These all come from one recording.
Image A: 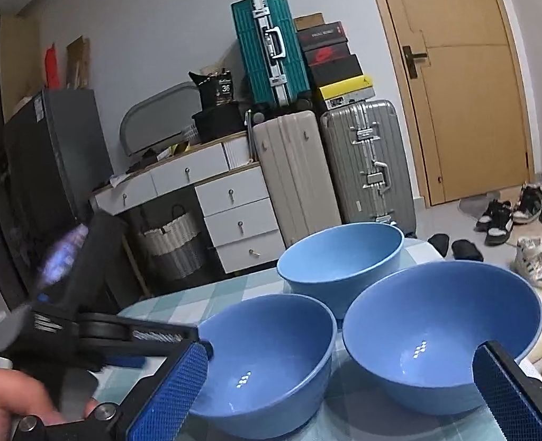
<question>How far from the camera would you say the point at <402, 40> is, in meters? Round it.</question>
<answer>about 1.7 meters</answer>
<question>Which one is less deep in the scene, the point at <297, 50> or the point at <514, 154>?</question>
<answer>the point at <297, 50></answer>
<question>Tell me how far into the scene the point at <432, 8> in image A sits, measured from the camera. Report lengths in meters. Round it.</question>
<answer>about 1.6 meters</answer>
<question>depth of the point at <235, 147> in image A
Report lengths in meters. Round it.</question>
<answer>about 1.5 meters</answer>
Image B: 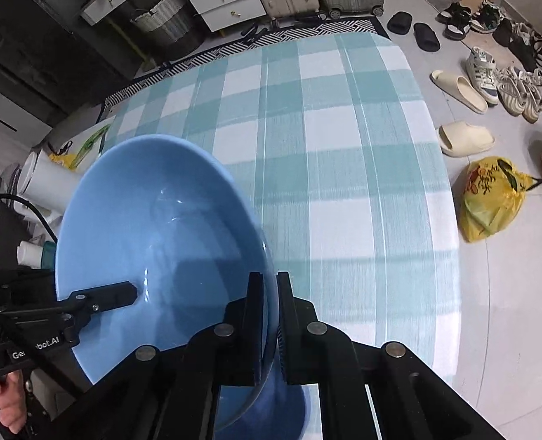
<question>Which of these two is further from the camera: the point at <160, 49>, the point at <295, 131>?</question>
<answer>the point at <160, 49></answer>
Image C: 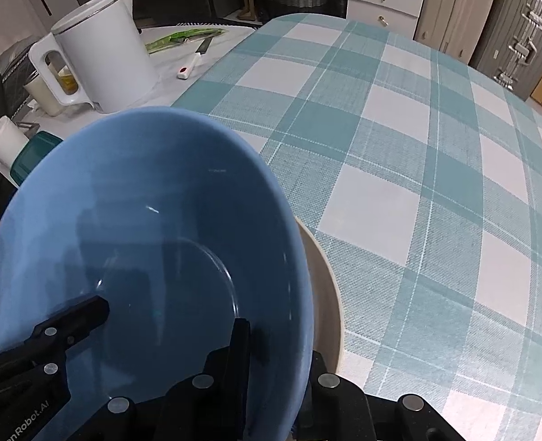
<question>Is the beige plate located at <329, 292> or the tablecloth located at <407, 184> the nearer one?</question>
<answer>the beige plate</answer>
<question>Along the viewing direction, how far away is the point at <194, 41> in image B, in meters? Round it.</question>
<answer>about 1.3 meters</answer>
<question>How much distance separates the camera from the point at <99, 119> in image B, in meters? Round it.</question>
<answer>about 1.5 meters</answer>
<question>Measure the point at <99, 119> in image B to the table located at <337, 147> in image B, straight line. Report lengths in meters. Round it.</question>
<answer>about 1.9 meters</answer>
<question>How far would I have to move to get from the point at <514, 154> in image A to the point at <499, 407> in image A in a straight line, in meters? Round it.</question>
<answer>about 2.4 meters</answer>
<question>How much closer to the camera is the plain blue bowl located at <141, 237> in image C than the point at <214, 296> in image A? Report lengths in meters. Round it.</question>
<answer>0.5 meters</answer>
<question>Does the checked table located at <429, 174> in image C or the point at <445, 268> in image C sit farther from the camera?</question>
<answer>the checked table located at <429, 174> in image C</answer>
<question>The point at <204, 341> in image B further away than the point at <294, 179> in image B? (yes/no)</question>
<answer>no</answer>
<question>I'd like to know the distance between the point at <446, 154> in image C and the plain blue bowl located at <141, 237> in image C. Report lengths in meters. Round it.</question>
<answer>about 0.3 meters</answer>
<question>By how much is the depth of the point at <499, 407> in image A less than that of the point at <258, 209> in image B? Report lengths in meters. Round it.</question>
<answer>0.3 meters</answer>
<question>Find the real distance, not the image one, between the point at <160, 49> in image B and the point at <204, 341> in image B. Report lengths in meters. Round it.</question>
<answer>about 1.8 meters</answer>
